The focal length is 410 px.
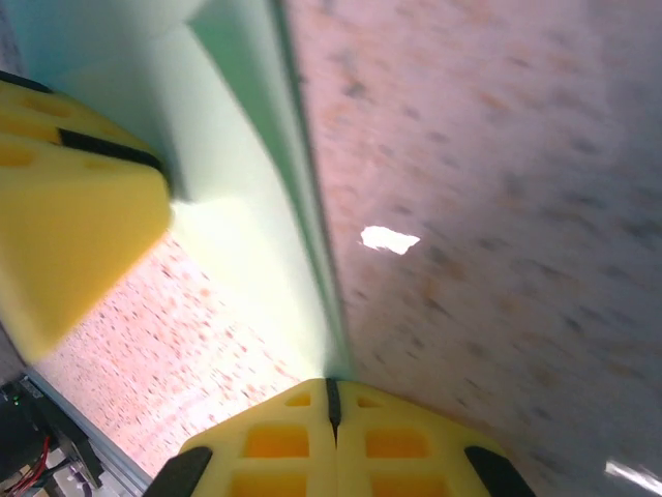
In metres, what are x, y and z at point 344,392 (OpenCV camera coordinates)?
(0.003, 0.028, 0.082)

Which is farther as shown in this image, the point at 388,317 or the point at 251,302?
the point at 251,302

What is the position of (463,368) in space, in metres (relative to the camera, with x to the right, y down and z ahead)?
(0.023, 0.020, 0.069)

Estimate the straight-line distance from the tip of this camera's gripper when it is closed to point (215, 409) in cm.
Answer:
6.9

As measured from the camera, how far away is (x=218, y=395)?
137 millimetres

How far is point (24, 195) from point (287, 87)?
0.044 m

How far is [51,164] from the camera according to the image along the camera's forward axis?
0.070 meters

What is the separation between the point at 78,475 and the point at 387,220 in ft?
1.563

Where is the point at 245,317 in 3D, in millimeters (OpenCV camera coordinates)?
(-22, 17, 105)

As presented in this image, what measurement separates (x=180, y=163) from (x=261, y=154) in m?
0.028

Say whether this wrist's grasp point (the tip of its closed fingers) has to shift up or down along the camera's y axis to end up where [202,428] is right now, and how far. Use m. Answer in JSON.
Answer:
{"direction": "down", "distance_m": 0.035}

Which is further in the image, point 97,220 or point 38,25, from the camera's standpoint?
point 38,25

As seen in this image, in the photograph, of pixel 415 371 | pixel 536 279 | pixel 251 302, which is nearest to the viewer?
pixel 536 279

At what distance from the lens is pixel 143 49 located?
0.276 feet

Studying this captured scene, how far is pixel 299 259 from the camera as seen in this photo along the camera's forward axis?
83 millimetres

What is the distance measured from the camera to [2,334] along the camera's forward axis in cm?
6.6

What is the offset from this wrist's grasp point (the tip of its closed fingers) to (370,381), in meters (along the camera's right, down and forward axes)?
(0.007, -0.007, -0.007)

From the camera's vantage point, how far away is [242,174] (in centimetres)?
8.2

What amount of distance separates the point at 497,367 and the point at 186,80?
0.257 ft

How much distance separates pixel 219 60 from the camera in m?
0.073

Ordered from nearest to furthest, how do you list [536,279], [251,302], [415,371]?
[536,279], [415,371], [251,302]

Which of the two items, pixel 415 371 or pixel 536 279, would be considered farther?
pixel 415 371

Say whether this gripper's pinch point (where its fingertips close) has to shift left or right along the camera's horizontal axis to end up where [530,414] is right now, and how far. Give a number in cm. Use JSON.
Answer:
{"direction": "right", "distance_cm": 3.1}

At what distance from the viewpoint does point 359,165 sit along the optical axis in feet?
0.212

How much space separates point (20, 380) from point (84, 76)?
425 millimetres

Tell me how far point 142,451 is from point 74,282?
0.706ft

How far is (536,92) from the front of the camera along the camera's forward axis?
4.6cm
